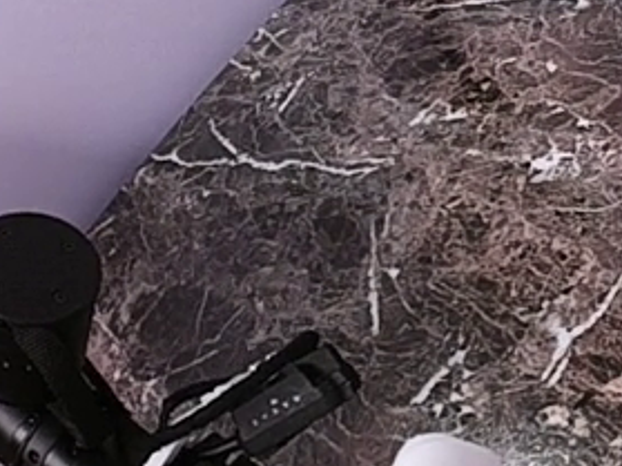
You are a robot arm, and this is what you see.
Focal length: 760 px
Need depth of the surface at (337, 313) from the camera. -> around 0.458m
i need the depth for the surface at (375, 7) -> around 0.646m
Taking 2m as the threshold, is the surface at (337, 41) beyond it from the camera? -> no
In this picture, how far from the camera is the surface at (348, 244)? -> around 0.487m
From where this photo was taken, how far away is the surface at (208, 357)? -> around 0.501m
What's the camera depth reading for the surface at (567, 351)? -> around 0.355m
